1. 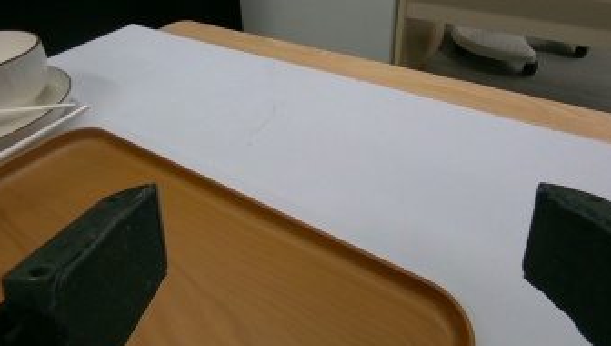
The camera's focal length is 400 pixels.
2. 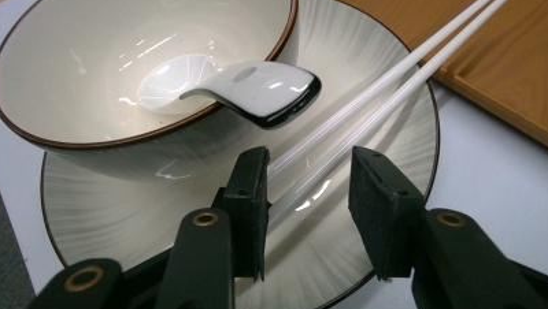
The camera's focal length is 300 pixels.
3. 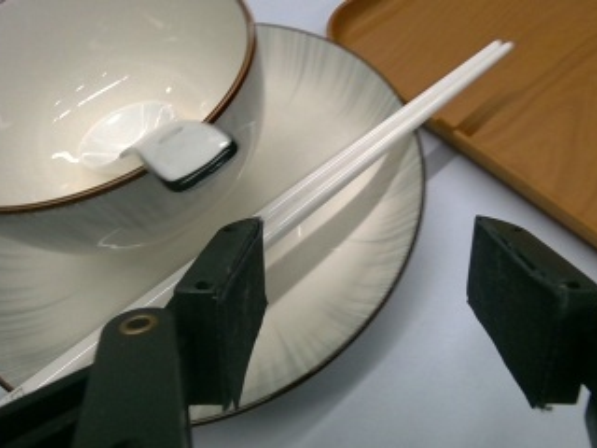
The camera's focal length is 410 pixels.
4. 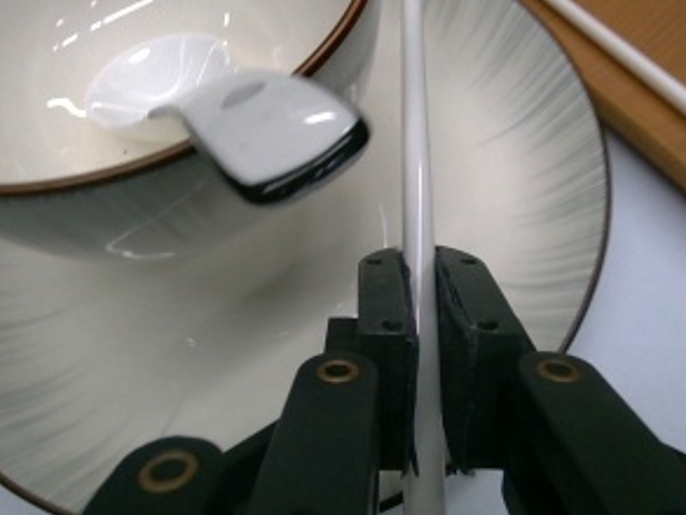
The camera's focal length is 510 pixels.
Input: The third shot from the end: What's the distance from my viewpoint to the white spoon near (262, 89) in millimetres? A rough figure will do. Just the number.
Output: 66
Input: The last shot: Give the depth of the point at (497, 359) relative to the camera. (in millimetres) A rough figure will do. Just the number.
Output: 74
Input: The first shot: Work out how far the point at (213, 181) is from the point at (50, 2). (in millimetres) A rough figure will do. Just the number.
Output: 1141
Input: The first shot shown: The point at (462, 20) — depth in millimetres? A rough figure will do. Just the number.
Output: 1279
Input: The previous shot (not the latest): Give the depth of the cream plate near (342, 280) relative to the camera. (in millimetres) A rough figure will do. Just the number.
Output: 151
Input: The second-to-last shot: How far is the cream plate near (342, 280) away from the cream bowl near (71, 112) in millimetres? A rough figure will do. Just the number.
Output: 127
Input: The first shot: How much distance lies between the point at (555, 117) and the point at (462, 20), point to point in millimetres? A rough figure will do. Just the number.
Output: 1024
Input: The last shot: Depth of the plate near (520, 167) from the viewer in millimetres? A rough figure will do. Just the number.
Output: 142
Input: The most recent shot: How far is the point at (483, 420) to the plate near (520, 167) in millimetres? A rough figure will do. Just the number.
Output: 88
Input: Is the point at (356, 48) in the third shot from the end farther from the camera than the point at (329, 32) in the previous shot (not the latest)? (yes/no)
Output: No.
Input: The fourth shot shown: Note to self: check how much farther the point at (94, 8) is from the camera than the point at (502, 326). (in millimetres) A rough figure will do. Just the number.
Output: 64
